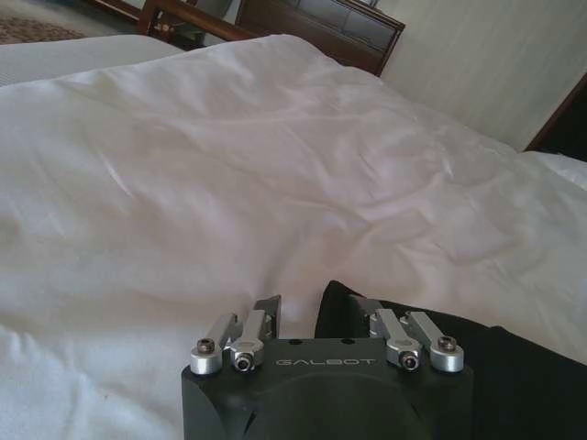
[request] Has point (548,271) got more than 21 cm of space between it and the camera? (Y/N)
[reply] Y
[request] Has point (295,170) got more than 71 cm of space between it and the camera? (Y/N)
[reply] N
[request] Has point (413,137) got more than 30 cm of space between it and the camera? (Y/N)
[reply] Y
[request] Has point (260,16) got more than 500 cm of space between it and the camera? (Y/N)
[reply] N
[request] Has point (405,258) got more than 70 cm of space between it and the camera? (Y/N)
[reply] N
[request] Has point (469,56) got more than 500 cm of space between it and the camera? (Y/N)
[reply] N
